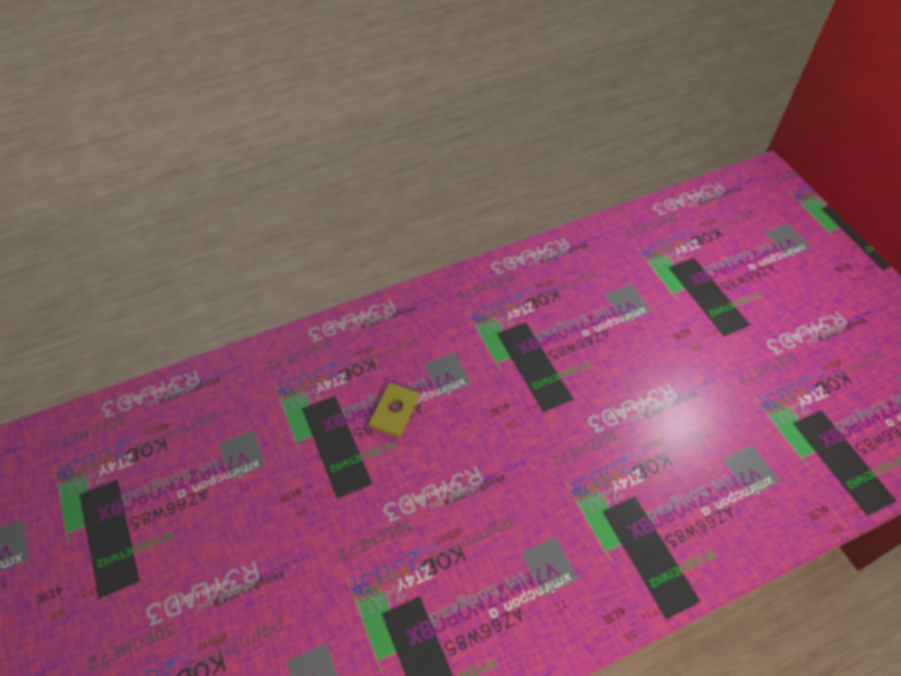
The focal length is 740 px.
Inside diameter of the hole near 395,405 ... 1 inch
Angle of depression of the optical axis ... 56 deg
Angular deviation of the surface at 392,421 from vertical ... 89 deg
